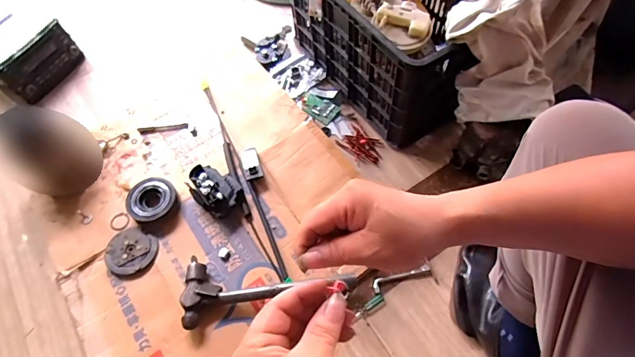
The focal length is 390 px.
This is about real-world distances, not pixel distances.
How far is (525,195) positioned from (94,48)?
1.233 meters

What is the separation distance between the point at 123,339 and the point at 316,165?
508 mm

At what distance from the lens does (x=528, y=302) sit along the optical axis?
1.735ft

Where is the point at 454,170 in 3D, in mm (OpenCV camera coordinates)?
(313, -18, 880)

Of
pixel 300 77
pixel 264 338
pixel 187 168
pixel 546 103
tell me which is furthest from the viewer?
pixel 300 77

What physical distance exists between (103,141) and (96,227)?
0.787ft

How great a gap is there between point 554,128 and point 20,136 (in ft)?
3.052

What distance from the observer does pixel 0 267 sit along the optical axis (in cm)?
83.8

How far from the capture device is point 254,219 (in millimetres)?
839

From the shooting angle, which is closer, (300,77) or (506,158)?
(506,158)

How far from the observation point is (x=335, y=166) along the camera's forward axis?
868mm

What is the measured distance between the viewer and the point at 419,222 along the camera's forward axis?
0.291m

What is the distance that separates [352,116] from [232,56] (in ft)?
1.260

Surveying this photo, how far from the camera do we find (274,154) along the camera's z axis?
90.5 centimetres

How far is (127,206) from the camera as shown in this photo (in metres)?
0.852

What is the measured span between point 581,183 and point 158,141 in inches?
35.43

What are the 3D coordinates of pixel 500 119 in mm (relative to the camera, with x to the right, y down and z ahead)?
(341, -110, 715)

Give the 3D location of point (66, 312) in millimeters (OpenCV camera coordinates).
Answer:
(-494, 263, 778)

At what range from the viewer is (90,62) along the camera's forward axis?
3.707 ft

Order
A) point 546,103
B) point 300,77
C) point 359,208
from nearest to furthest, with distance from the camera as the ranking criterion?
1. point 359,208
2. point 546,103
3. point 300,77

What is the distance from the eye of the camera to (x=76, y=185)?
0.870 m

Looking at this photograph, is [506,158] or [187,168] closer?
[506,158]
